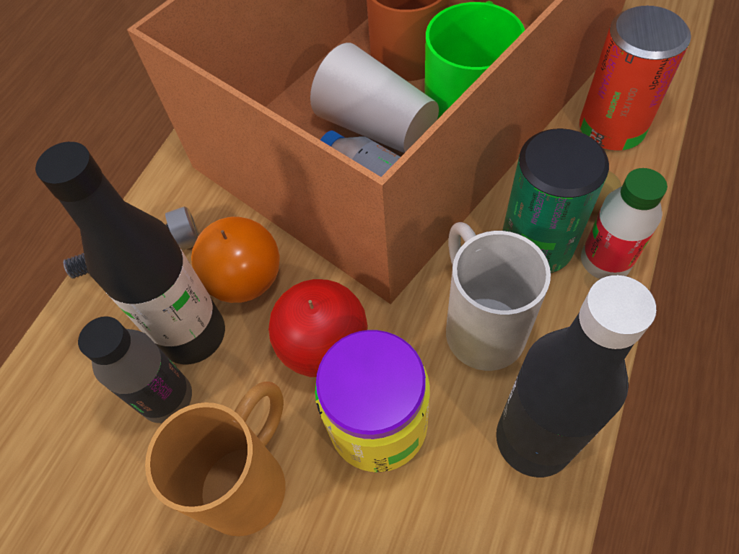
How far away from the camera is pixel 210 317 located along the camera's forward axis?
507 millimetres

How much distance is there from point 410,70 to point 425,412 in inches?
15.72

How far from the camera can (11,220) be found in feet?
5.351

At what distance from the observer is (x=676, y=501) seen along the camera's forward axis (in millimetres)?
1194

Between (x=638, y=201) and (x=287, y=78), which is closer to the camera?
(x=638, y=201)

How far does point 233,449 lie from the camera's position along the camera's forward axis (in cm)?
48.3

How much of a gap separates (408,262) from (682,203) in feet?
4.127

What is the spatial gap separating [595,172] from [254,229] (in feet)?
0.897

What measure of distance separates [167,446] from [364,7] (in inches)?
21.25

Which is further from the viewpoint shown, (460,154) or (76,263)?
(76,263)

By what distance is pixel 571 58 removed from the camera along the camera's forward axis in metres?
0.580

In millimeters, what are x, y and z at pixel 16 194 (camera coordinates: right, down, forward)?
(-954, -223, 1673)

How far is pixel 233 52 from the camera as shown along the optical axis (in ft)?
1.935

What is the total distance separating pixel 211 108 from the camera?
0.494m

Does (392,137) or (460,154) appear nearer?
(460,154)

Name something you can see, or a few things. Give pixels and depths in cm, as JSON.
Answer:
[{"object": "can", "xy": [556, 191], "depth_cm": 45.0}, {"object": "bottle", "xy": [134, 368], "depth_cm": 42.9}]

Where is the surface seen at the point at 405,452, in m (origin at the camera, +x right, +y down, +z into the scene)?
(0.026, 0.126, 0.445)

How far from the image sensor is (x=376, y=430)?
0.390m
